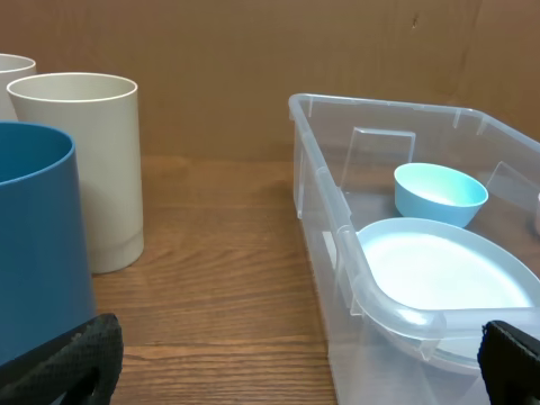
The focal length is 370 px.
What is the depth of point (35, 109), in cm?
25.3
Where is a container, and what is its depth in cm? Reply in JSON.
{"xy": [361, 136], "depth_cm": 50.3}
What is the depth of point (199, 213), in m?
0.455
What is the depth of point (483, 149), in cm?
49.6
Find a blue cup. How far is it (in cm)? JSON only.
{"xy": [431, 185], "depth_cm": 50.0}
